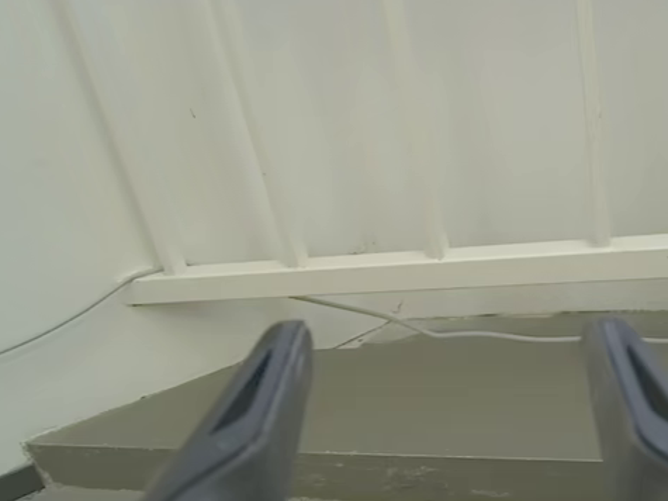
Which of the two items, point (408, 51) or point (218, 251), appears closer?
point (408, 51)

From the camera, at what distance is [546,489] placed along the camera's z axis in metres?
0.712

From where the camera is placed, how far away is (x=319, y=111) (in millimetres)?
1030

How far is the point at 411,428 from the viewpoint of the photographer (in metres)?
0.816

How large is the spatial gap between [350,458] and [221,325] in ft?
1.166

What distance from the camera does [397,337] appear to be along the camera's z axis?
1.039m

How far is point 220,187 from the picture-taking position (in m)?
1.016

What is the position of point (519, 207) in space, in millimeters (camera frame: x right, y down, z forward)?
(270, -62, 976)

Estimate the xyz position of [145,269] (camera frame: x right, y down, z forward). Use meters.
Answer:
(-0.261, 0.029, 1.004)

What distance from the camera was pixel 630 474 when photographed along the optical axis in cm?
8.0

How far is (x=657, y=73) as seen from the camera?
84.1 centimetres

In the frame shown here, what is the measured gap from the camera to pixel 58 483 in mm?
1021

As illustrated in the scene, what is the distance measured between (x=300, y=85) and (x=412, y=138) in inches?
12.51

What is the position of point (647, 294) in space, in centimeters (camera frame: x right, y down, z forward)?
(44.5, 6.3, 92.7)

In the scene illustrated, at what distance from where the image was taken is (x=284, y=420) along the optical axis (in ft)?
0.302

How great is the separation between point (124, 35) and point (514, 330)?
0.654 m

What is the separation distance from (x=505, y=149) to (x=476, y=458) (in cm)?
43.8

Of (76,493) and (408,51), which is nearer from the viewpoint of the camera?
(408,51)

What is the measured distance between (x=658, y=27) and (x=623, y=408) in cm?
87.3

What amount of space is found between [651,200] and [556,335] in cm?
22.8
